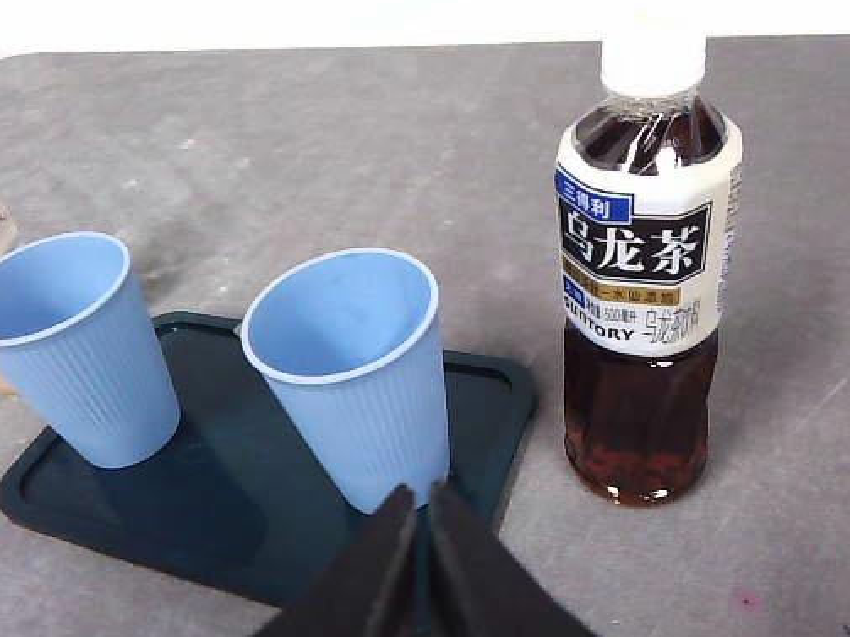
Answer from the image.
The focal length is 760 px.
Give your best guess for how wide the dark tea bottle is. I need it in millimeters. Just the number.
54
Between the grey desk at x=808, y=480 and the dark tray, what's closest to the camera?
grey desk
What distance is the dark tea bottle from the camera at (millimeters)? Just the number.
249
